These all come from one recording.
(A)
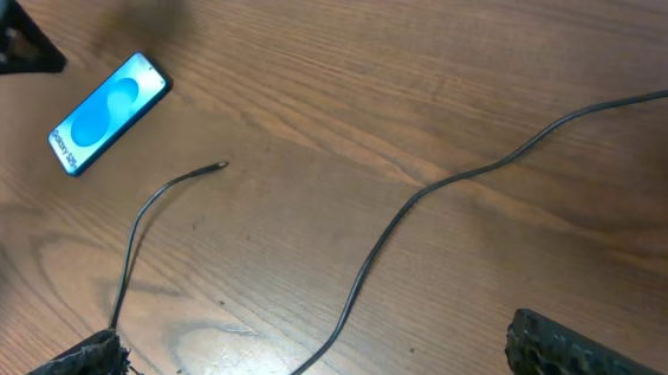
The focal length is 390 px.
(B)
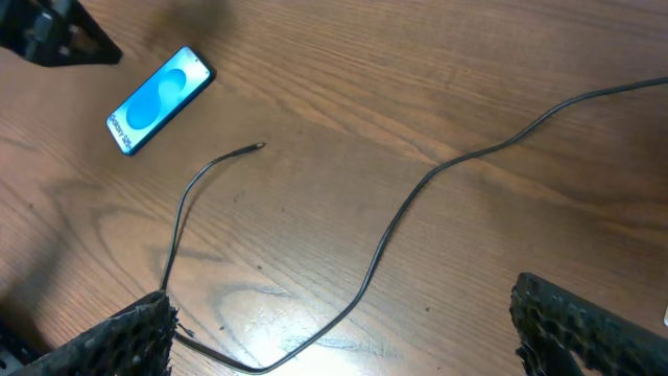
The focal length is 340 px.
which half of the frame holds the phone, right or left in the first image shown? left
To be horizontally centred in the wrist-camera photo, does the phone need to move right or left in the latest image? right
